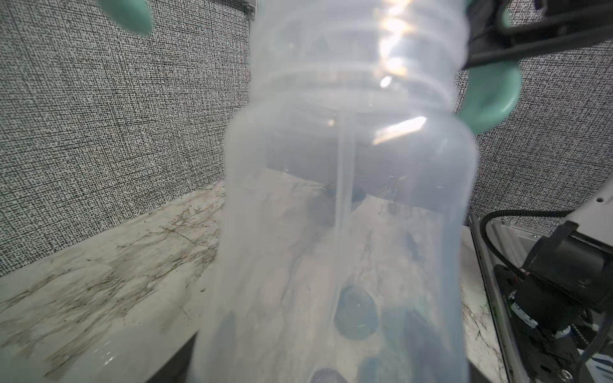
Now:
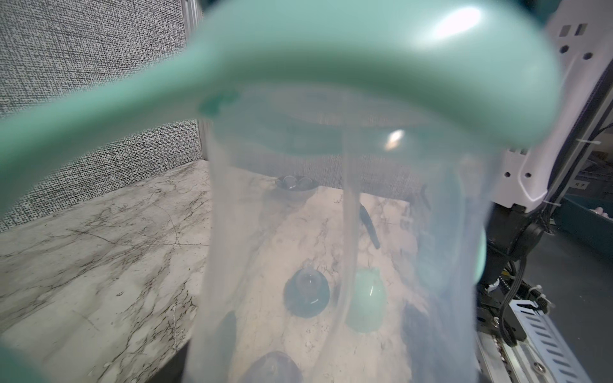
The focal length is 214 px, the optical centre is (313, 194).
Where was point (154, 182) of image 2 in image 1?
[219, 186]
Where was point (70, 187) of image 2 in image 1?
[159, 189]
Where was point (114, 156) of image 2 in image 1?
[190, 162]
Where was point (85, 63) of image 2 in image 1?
[175, 85]
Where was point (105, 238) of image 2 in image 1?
[187, 237]
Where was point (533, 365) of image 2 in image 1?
out of view
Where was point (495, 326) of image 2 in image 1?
[562, 380]
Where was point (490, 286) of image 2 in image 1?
[559, 333]
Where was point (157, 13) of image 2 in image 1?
[230, 34]
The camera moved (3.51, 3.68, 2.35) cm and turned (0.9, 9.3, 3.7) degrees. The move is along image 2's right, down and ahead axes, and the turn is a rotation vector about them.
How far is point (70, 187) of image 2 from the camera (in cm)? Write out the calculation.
Match in image 1: (159, 189)
Lens distortion: small
Without the rotation = (159, 189) rotated by (-0.9, -9.3, -3.7) degrees = (99, 205)
Parallax in x = 99 - 70 = 29 px
Pixels from centre = 99 - 313 = -214 px
Depth = (focal length * move right - pixels from centre * move ahead) / parallax = (214 * 3.51 - (-214) * 2.35) / 29 = (751.14 - (-502.9)) / 29 = 1254.04 / 29 = 43.2 cm
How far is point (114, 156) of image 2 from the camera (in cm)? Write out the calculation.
Match in image 1: (190, 162)
Lens distortion: small
Without the rotation = (190, 162) rotated by (-0.9, -9.3, -3.7) degrees = (137, 172)
Parallax in x = 137 - 114 = 23 px
Pixels from centre = 137 - 313 = -176 px
Depth = (focal length * move right - pixels from centre * move ahead) / parallax = (214 * 3.51 - (-176) * 2.35) / 23 = (751.14 - (-413.6)) / 23 = 1164.74 / 23 = 50.6 cm
